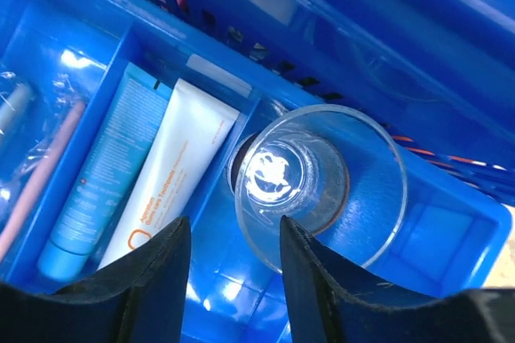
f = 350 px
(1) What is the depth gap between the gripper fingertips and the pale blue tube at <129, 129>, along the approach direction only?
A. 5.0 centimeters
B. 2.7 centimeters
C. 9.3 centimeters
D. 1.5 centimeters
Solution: C.
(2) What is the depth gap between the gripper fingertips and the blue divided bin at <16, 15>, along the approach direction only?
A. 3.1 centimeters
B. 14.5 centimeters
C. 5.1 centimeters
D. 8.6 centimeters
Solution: B.
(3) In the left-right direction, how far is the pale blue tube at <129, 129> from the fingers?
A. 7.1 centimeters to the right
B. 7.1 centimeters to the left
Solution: B.
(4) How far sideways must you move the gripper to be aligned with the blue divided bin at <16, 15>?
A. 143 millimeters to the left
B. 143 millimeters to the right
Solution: A.
